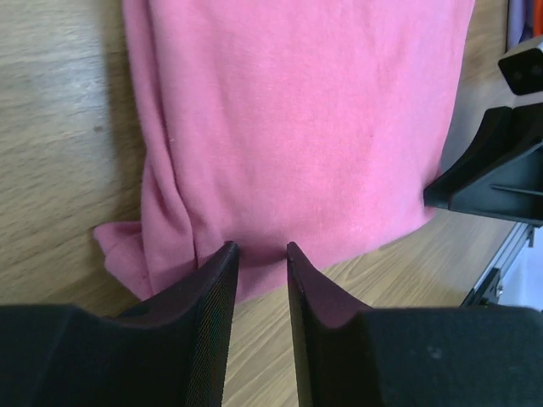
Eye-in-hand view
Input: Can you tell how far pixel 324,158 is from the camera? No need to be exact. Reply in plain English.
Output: Pixel 324,158 appears at a camera distance of 18 centimetres.
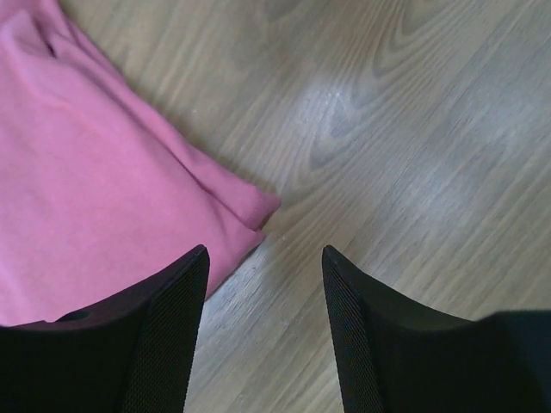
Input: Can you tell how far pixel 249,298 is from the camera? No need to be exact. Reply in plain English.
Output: Pixel 249,298 appears at a camera distance of 21 centimetres.
